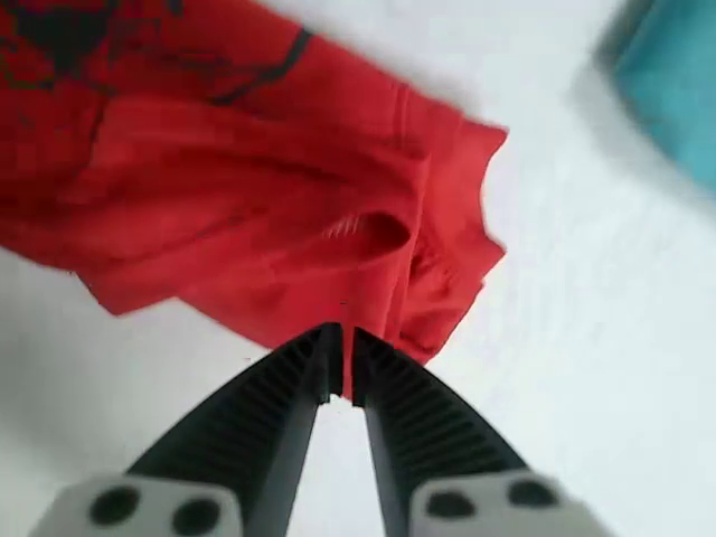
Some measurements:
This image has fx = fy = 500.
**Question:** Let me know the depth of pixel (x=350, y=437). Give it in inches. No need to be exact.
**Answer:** 9 inches

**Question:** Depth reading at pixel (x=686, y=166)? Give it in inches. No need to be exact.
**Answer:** 7 inches

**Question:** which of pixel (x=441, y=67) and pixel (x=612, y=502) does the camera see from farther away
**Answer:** pixel (x=612, y=502)

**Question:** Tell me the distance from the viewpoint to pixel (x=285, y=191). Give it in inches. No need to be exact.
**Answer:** 7 inches

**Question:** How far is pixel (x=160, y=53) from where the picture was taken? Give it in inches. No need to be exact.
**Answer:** 6 inches

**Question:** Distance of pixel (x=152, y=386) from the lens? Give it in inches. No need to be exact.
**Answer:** 8 inches

